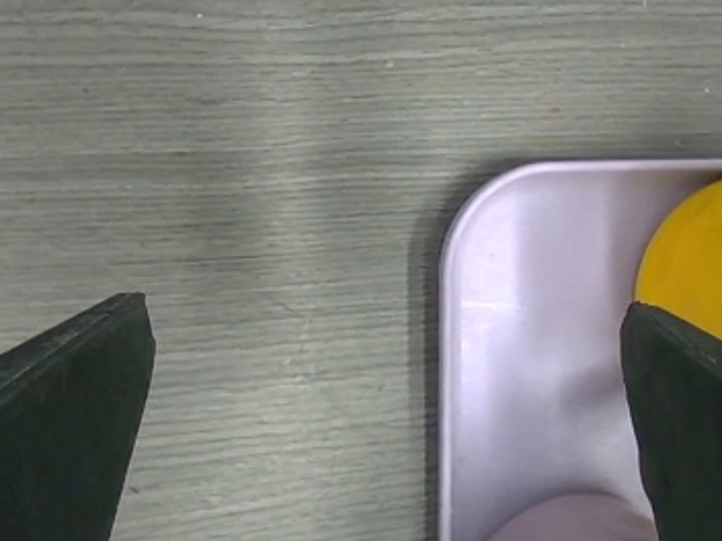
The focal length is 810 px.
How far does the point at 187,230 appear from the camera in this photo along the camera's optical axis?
239 mm

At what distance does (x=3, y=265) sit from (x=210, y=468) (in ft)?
0.28

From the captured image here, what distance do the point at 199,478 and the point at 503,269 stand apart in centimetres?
11.5

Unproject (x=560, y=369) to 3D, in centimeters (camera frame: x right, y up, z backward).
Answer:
(6.7, -3.3, -26.8)

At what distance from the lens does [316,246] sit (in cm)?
24.8

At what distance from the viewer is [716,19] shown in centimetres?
26.4

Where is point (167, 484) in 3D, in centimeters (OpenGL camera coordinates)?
(-5.9, -6.5, -25.0)

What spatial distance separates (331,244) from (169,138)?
58 millimetres

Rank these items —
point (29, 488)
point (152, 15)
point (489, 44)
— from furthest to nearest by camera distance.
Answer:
point (489, 44) > point (152, 15) > point (29, 488)

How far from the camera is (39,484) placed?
10.6 centimetres

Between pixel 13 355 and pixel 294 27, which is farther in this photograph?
pixel 294 27

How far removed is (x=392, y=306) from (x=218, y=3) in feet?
0.35

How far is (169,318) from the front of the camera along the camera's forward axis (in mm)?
243

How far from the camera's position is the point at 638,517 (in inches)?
10.22

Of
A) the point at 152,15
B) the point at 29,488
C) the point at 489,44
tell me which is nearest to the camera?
the point at 29,488

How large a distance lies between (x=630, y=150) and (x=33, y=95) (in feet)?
0.61

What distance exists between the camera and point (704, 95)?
0.876 feet

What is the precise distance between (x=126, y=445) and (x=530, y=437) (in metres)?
0.16

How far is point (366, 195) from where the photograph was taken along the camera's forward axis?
0.25 meters

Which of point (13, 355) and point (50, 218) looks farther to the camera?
point (50, 218)

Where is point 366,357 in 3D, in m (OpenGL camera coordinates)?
(0.002, -0.027, -0.257)

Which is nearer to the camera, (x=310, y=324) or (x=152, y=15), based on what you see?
(x=152, y=15)

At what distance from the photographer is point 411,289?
25.6 cm
